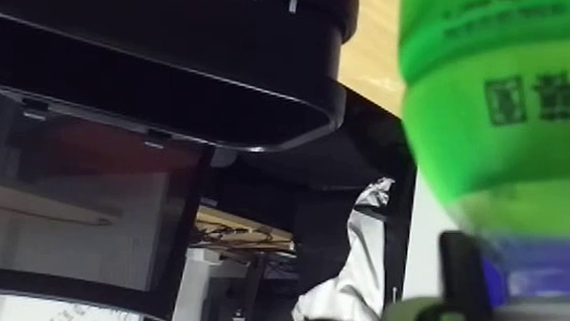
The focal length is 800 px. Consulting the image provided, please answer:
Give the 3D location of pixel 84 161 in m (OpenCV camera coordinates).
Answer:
(-0.412, 0.004, 1.767)

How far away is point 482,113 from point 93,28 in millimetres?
217

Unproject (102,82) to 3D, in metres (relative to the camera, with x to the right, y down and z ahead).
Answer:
(-0.094, -0.041, 0.442)

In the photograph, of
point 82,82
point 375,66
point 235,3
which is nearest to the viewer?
point 235,3

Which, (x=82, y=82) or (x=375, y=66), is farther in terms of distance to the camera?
(x=375, y=66)

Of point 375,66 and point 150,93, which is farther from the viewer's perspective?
point 375,66

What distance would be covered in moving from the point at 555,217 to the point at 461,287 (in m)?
0.021

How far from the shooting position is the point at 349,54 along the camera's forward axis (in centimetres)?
85.9

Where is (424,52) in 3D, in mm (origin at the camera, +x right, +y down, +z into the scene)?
(26, -20, 148)

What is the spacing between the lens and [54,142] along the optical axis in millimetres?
1805

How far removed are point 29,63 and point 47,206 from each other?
1.270 m

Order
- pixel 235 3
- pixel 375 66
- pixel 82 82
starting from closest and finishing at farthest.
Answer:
1. pixel 235 3
2. pixel 82 82
3. pixel 375 66

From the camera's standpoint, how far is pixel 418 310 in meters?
0.135

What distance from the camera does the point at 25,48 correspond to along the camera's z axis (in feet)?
1.409

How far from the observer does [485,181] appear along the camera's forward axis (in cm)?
14.2

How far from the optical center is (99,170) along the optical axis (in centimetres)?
174.8

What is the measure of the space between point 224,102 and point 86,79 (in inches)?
2.82

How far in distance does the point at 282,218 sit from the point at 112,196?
3.588 feet

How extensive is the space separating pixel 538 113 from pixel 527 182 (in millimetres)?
12

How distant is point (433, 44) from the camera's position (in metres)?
0.146

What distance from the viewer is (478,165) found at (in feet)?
0.467

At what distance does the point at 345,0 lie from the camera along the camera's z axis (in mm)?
373

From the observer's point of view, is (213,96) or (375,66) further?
(375,66)
